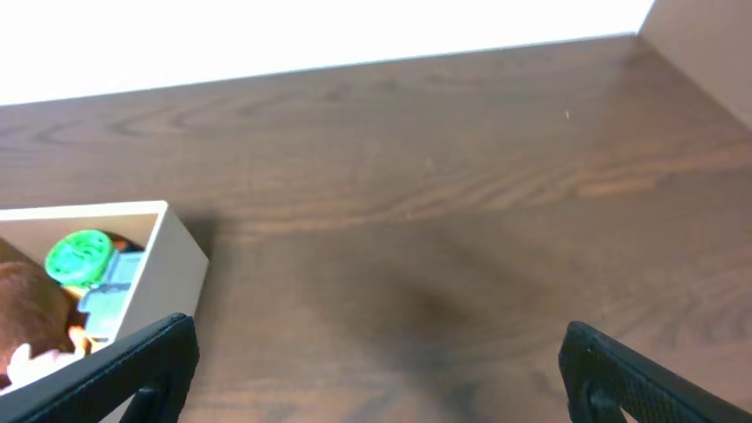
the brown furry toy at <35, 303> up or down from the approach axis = down
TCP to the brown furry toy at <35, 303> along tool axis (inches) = 7.0
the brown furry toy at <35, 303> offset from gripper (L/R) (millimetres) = 280 to the left
